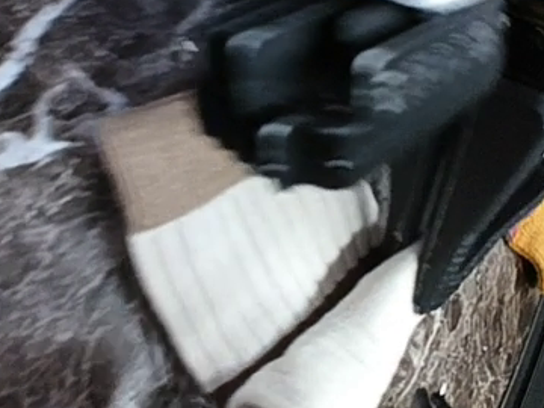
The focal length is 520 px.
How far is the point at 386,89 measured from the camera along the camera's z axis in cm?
6.5

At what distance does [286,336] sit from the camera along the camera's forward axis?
14.6 cm

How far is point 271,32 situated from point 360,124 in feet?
0.054

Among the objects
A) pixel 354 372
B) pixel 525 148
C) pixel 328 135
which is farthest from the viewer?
pixel 354 372

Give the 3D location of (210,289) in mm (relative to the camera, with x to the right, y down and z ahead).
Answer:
(-16, 23, 136)

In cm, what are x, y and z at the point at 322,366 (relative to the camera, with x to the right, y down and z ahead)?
(1.3, 4.2, 13.0)

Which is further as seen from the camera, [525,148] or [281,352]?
[281,352]

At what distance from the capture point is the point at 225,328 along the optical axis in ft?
0.450

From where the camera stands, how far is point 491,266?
22.1 centimetres

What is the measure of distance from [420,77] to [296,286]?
9.3 cm

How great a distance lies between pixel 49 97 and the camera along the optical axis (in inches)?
4.80

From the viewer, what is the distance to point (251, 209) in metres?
0.145

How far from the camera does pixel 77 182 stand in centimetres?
12.4

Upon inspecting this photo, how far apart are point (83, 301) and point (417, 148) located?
9.5cm

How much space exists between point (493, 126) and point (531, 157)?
12 mm

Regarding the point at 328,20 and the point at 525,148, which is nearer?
the point at 328,20

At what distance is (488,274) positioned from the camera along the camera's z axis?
21.9cm

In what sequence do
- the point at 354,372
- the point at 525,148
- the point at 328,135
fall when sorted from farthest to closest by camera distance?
1. the point at 354,372
2. the point at 525,148
3. the point at 328,135

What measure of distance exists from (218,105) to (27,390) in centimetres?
8.4

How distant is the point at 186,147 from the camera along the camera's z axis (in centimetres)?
13.4

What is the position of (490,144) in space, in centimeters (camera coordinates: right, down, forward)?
(5.2, -1.4, 11.6)

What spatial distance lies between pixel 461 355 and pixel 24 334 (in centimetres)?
16.5

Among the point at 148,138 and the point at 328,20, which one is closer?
the point at 328,20
